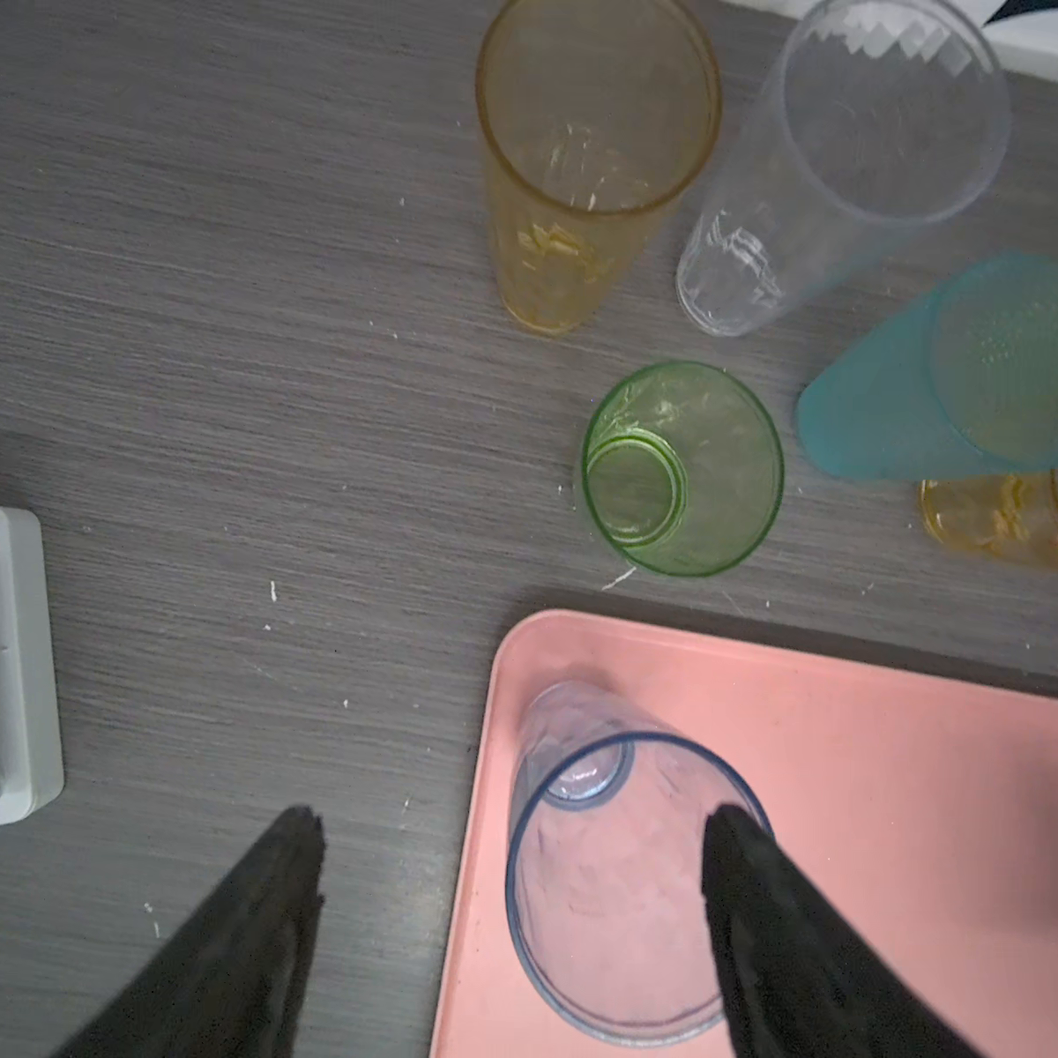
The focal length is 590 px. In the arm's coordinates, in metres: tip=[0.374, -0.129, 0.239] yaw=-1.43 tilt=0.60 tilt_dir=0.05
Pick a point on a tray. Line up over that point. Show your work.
Tray: at (976, 813)
Where the gripper would land: (475, 666)
Gap right in the image ≈ 0.276 m
Gap up in the image ≈ -0.078 m
Image right, in the arm's axes = (cos(yaw), sin(yaw)) = (cos(-1.43), sin(-1.43)) = (0.140, -0.990)
Image up, in the arm's axes = (-sin(yaw), cos(yaw)) = (0.990, 0.140)
Move = gap right × image right + gap up × image up = 0.276 × (0.140, -0.990) + (-0.078) × (0.990, 0.140) = (-0.039, -0.284) m
Target = tip + move = (0.374, -0.129) + (-0.039, -0.284) = (0.335, -0.413) m
Length of the move = √((-0.039)² + (-0.284)²) = 0.287 m
Lined up already (within 0.02 m)? 0.287 ≥ 0.02, so no
